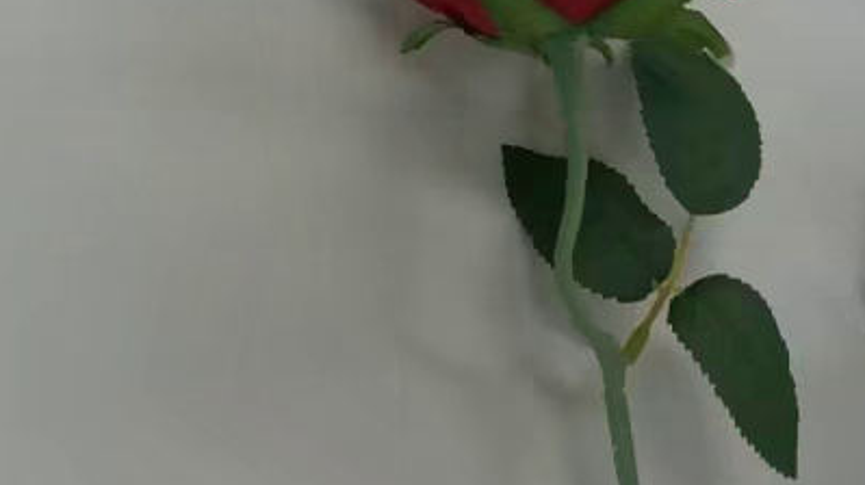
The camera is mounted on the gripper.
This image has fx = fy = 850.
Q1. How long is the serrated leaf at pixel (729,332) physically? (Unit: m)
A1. 0.046 m.

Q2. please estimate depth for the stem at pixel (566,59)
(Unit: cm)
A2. 20.4 cm.

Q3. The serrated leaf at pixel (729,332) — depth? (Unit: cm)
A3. 21.7 cm.

